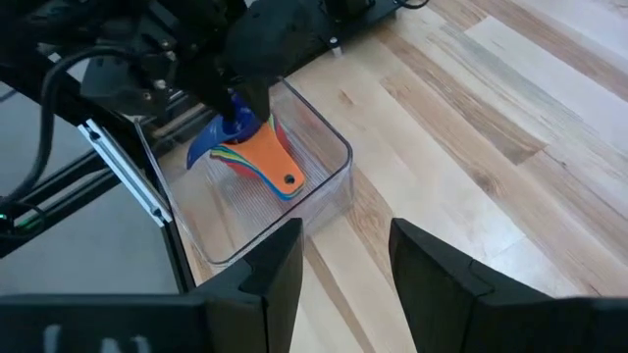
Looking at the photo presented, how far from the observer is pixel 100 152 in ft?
1.279

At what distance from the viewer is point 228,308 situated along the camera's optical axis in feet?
0.140

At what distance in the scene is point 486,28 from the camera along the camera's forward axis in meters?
0.414

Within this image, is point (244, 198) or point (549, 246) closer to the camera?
point (549, 246)

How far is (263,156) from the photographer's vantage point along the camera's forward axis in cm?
33.1

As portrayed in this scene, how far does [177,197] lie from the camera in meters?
0.430

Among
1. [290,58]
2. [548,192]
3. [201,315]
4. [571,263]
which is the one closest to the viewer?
[201,315]

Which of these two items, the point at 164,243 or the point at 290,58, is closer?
the point at 290,58

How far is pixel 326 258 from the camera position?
1.119ft

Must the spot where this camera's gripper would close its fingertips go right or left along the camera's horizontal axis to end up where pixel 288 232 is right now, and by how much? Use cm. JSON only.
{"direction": "left", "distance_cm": 1.9}

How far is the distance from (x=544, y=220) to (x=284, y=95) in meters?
0.347

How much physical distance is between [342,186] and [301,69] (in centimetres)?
20.7

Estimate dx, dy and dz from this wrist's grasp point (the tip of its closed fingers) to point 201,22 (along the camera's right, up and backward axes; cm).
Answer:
(-9.2, 12.8, -11.2)

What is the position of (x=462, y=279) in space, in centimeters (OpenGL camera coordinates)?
(2.9, -2.1, -6.4)

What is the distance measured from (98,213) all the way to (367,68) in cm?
43.7

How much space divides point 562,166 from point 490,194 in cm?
7.6

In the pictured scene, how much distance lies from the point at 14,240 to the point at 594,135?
740 millimetres

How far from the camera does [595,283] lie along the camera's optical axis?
10.60 inches

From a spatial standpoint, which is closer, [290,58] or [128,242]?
[290,58]

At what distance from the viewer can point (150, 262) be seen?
39.8 cm

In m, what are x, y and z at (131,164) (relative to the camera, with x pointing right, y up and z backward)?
(-0.240, 0.018, -0.408)

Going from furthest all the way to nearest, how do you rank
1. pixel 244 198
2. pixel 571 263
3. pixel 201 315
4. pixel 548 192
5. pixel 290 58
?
1. pixel 244 198
2. pixel 548 192
3. pixel 571 263
4. pixel 290 58
5. pixel 201 315

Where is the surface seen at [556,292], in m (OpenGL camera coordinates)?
(0.208, -0.100, -0.274)

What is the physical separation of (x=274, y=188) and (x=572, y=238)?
0.930ft

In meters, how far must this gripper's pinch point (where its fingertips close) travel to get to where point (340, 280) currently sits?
0.235

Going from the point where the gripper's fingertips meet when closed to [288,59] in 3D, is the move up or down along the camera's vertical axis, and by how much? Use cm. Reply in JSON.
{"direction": "up", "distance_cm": 9.6}

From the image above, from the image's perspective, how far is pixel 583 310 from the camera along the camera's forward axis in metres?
0.036
